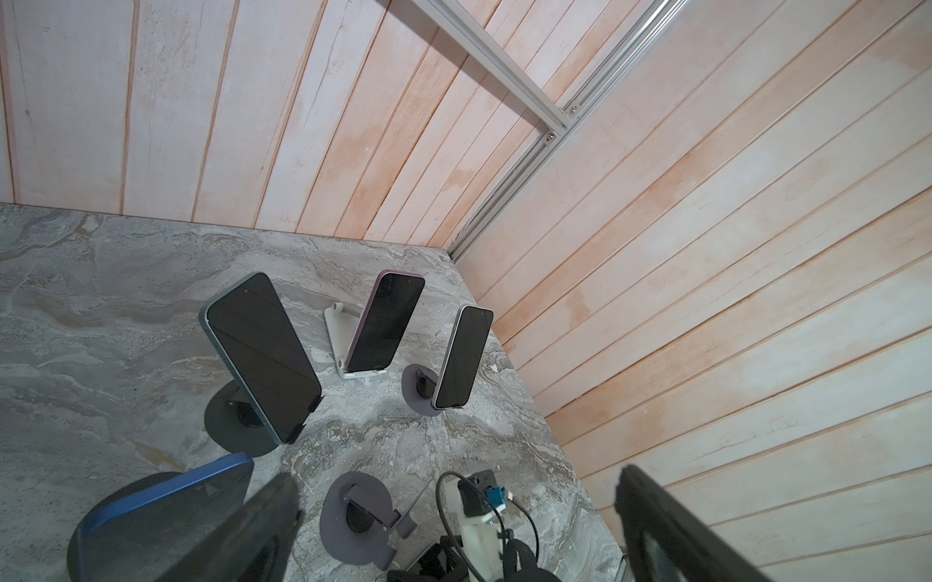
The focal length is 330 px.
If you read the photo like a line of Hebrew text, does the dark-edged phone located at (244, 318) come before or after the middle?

After

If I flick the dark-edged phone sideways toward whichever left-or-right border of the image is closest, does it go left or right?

Left

